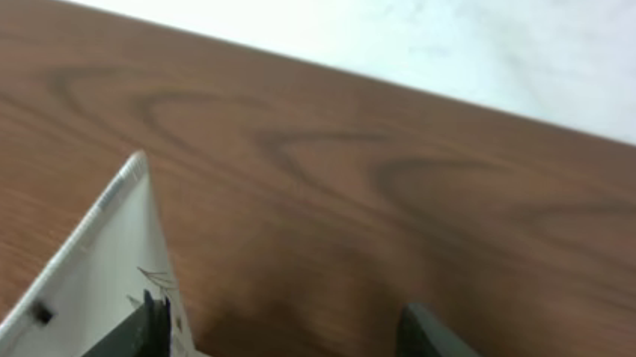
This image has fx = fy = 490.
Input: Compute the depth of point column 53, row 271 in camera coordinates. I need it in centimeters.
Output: Depth: 8.9 cm.
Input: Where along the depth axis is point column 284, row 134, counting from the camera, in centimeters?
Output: Estimated at 39.0 cm.
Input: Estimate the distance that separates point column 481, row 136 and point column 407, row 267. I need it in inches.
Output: About 5.6 in.
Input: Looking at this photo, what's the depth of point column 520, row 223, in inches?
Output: 14.3 in, roughly.
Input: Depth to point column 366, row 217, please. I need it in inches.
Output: I'd estimate 13.9 in.
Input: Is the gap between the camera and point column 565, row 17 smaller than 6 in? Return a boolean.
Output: false
